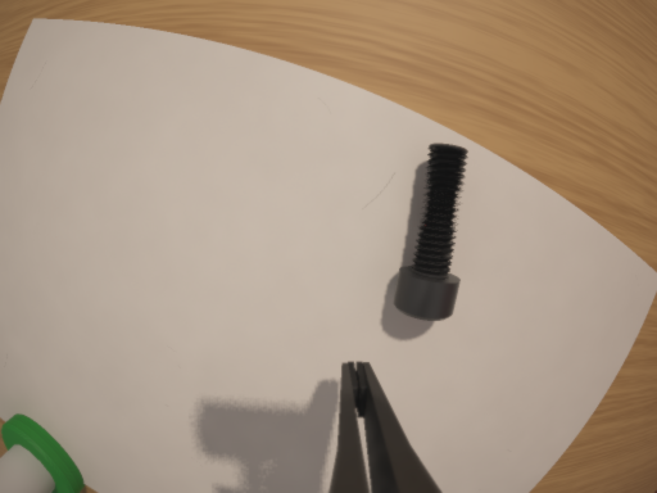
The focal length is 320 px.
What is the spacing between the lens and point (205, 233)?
13.2 centimetres

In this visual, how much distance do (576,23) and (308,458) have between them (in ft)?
0.943

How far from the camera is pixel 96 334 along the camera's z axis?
0.142 m

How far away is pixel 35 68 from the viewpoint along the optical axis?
11.6 centimetres

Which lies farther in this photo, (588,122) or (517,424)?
(517,424)

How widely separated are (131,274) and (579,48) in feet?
0.858

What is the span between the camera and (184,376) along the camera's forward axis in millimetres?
145

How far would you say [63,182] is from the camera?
128mm

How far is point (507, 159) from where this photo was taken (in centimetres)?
12.8

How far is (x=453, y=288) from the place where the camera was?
4.41 inches

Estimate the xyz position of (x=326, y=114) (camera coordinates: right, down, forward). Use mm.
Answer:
(-1, -53, 124)

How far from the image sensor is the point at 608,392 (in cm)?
15.1

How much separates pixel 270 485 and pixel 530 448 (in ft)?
0.553

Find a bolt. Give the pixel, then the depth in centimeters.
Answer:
(431, 262), 11.6 centimeters

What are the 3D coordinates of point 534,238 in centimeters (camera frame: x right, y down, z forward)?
(9.7, -0.4, 13.2)

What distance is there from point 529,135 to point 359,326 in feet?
0.390

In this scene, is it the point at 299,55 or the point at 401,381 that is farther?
the point at 401,381
